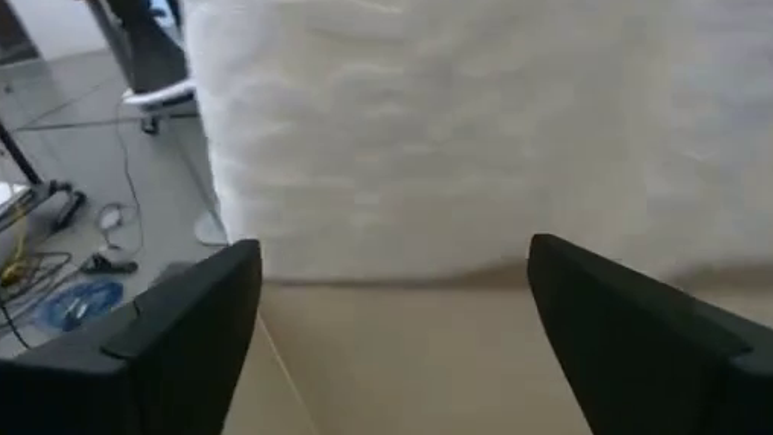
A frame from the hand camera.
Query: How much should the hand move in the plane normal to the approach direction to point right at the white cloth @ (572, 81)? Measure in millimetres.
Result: Right by 59 millimetres, up by 29 millimetres.
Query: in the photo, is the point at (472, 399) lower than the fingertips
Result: Yes.
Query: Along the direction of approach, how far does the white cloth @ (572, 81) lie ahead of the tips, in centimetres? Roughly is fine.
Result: Around 6 centimetres.
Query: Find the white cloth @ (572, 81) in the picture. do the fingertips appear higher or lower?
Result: Lower.
